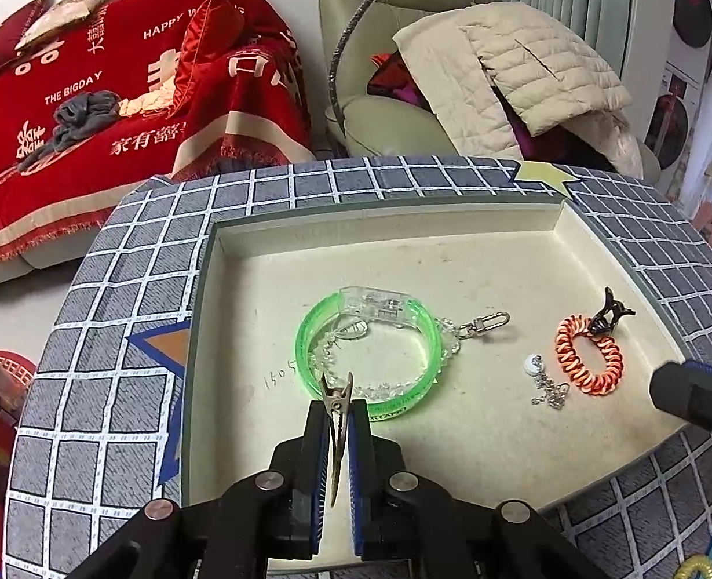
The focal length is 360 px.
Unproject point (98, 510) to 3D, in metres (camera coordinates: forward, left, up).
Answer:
(0.120, 0.131, -0.110)

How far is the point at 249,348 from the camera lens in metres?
0.195

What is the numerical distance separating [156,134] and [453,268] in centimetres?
87.0

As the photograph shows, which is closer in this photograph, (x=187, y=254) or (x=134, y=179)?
(x=187, y=254)

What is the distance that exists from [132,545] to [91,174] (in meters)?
1.027

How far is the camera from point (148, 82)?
1.011 metres

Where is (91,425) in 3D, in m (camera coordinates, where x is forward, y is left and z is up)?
(0.153, 0.153, -0.075)

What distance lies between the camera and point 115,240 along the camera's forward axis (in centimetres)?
27.2

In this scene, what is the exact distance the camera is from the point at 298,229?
248 mm

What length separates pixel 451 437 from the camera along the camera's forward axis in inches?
6.24

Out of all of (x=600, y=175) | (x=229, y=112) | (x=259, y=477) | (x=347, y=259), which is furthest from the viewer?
(x=229, y=112)

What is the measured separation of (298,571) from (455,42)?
2.652 feet

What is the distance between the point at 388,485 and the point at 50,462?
7.96 inches

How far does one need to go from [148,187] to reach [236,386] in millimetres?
309

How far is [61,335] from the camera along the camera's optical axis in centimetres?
19.2

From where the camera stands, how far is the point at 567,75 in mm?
480

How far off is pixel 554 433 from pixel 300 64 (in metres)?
1.536

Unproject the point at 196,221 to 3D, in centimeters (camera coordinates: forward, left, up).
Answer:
(29.4, 14.1, 6.3)

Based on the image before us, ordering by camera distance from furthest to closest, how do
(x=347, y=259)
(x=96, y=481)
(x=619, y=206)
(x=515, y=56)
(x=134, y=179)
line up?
(x=134, y=179), (x=515, y=56), (x=619, y=206), (x=347, y=259), (x=96, y=481)

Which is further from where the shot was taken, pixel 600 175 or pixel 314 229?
pixel 600 175

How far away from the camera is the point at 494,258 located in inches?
10.10

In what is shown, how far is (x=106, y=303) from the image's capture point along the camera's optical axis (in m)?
0.220

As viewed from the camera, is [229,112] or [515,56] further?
[229,112]
